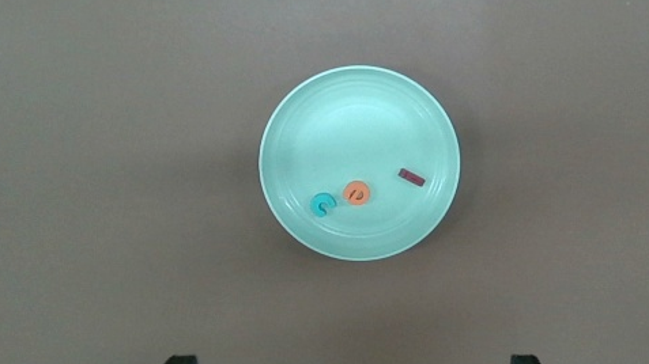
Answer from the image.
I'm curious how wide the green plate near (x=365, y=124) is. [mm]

198

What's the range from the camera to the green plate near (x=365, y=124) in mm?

537

